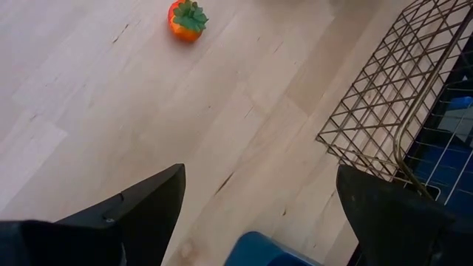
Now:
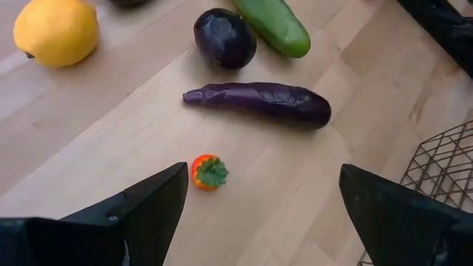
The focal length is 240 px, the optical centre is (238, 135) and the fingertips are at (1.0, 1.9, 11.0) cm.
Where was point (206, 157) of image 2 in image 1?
[183, 1]
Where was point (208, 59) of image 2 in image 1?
out of view
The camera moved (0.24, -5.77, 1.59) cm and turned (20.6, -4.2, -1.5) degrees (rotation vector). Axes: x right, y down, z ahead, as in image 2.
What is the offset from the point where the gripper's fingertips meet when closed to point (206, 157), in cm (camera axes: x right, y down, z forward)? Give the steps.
Same point in image 1: (183, 1)
Lens distortion: small
Corrected for the turn = (183, 1) rotated by (-20.6, 4.2, 1.5) degrees = (209, 99)
Disparity in y = 99 - 157 = -58 px
Pixels from centre = 99 - 135 = -36 px
Depth = (focal length × move down - pixels from centre × move ahead) / disparity = (240 × (-5.77) - (-36) × 1.59) / (-58) = (-1384.8 - (-57.24)) / (-58) = -1327.56 / (-58) = 22.9 cm
Right of the camera = (x - centre x) × depth / focal length = (206 - 238) × 22.9 / 240 = -3.1 cm
Down from the camera = (y - centre y) × depth / focal length = (157 - 135) × 22.9 / 240 = 2.1 cm
Offset = (right, down, depth) - fingertips = (-3.1, 2.1, 22.9) - (1.0, 1.9, 11.0) = (-4.1, 0.2, 11.9) cm
Is that point where the fingertips would close? no
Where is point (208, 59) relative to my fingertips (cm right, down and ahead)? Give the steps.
Same point in image 1: out of view, so can't triangulate
Depth by eye ≈ 24.0 cm
Right of the camera = (x - centre x) × depth / focal length = (208 - 238) × 24.0 / 240 = -3.0 cm
Down from the camera = (y - centre y) × depth / focal length = (59 - 135) × 24.0 / 240 = -7.6 cm
Offset = (right, down, depth) - fingertips = (-3.0, -7.6, 24.0) - (1.0, 1.9, 11.0) = (-4.0, -9.5, 13.0) cm
Is that point where the fingertips would close? no
